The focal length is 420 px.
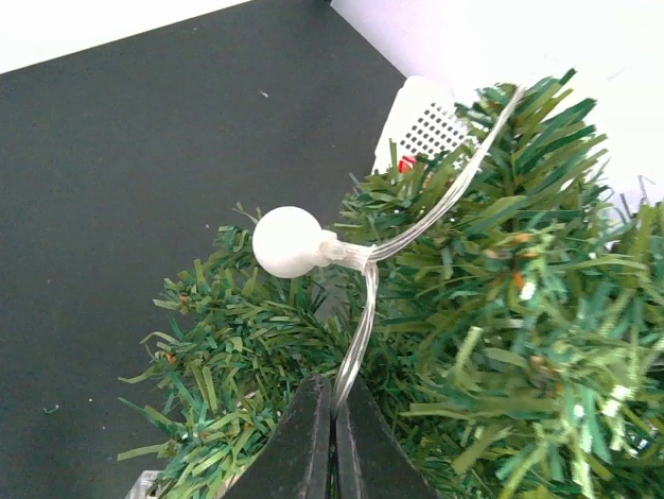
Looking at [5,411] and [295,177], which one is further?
[295,177]

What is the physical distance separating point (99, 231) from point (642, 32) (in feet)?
2.571

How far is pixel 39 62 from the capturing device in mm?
413

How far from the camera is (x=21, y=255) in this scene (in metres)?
0.327

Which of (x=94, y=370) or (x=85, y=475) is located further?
(x=94, y=370)

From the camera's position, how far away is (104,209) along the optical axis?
37.6 cm

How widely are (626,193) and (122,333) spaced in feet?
2.775

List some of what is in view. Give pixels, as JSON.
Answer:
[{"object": "branches", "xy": [501, 302]}, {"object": "bulb", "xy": [285, 240]}]

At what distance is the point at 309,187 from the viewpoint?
511 mm

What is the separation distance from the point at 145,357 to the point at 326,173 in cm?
30.8

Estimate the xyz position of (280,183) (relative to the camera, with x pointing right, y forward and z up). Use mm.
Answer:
(-61, 493, 78)

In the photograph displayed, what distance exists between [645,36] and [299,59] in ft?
1.715

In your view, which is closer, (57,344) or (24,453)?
(24,453)

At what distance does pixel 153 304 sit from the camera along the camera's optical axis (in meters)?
0.358

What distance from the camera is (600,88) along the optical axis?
686 millimetres

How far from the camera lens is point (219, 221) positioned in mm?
428

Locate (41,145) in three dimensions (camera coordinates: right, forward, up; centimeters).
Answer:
(-26.2, 37.4, 9.3)

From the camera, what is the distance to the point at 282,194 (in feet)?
1.593
